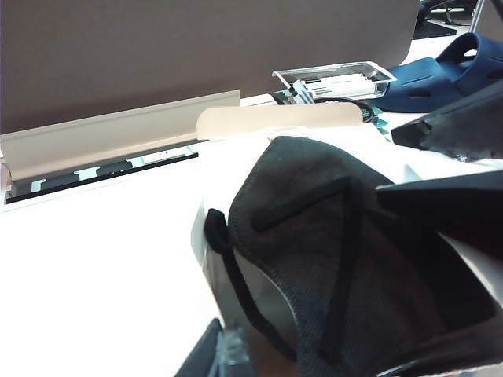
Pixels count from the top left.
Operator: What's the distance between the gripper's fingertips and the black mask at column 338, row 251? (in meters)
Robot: 0.071 m
